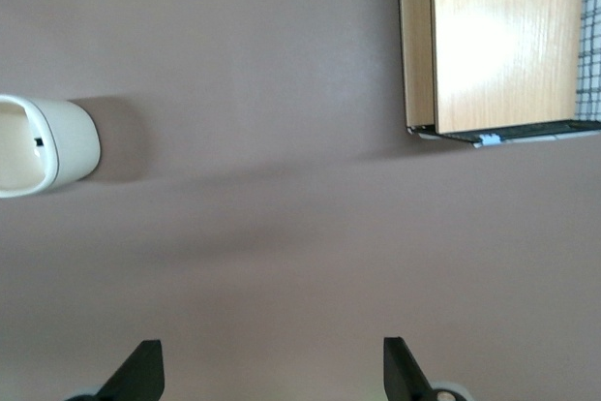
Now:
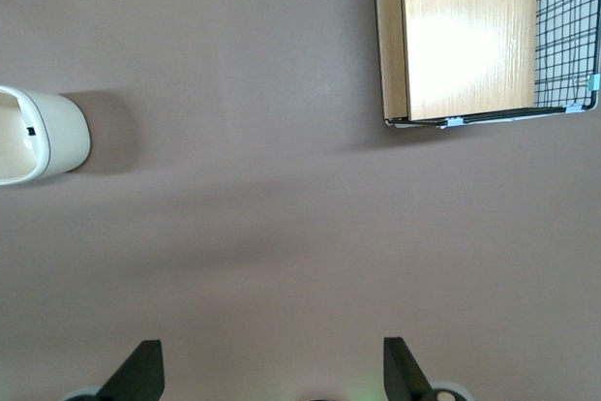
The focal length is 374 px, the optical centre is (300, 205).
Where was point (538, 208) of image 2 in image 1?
[569, 221]
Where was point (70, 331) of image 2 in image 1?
[81, 339]
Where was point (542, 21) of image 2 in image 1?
[588, 25]
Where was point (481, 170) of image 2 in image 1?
[509, 181]
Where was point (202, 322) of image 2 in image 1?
[214, 332]
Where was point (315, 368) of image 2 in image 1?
[330, 381]
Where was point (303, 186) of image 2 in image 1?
[320, 196]
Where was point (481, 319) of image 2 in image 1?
[504, 335]
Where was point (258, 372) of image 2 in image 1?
[271, 384]
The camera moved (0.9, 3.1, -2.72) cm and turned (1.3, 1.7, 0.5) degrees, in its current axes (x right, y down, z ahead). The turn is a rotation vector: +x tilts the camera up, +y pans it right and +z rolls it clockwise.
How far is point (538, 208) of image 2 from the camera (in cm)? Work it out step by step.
In image 1: (569, 221)
Lens distortion: small
Corrected for the turn = (569, 221) rotated by (-1.3, -1.7, -0.5) degrees = (553, 227)
Disparity in y = 227 - 208 = 19 px
Pixels from centre = 227 - 205 = 22 px
Depth = (focal length · move down - pixels from centre · move ahead) / disparity = (374 · 3.1 - 22 · (-2.72)) / 19 = (1159.4 - (-59.84)) / 19 = 1219.24 / 19 = 64.2 cm
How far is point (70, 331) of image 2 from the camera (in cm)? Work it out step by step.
In image 1: (81, 339)
Lens distortion: small
Corrected for the turn = (81, 339) rotated by (-1.3, -1.7, -0.5) degrees = (65, 353)
Disparity in y = 353 - 331 = 22 px
Pixels from centre = 353 - 205 = 148 px
Depth = (focal length · move down - pixels from centre · move ahead) / disparity = (374 · 3.1 - 148 · (-2.72)) / 22 = (1159.4 - (-402.56)) / 22 = 1561.96 / 22 = 71.0 cm
